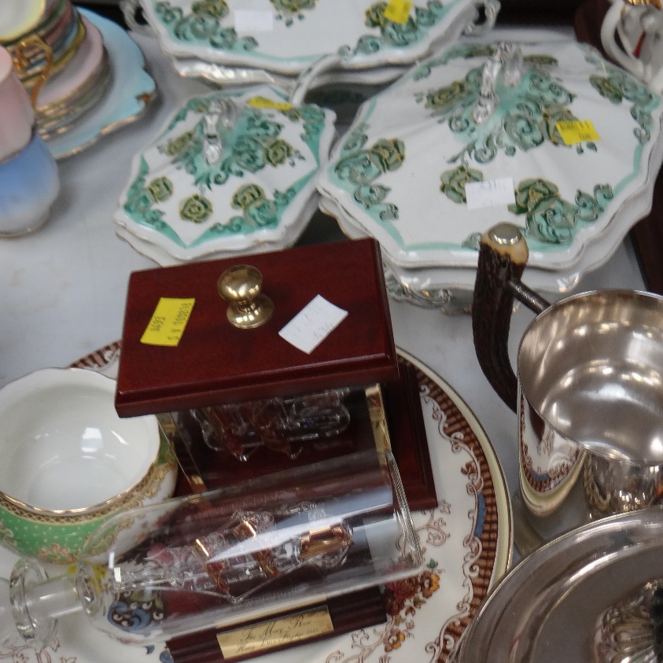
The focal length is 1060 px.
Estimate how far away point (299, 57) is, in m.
0.758
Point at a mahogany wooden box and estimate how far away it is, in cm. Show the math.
Pixel: (273, 362)
Edge pixels: (125, 337), (414, 384)
Apparent span = sqrt((414 - 125)**2 + (384 - 337)**2) = 293 px
Actual span ~ 15.1 cm
Depth = focal length * actual span / apparent span = 1060 * 15.1 / 293 = 54.6 cm
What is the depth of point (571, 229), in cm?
62.5
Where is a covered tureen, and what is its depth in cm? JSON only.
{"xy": [308, 4], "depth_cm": 76.3}
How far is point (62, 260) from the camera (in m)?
0.806
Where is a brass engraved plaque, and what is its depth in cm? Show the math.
Pixel: (275, 632)
Edge pixels: (219, 646), (330, 618)
Apparent span = sqrt((330 - 219)**2 + (646 - 618)**2) = 114 px
Actual span ~ 5.9 cm
Depth = focal length * actual span / apparent span = 1060 * 5.9 / 114 = 54.9 cm
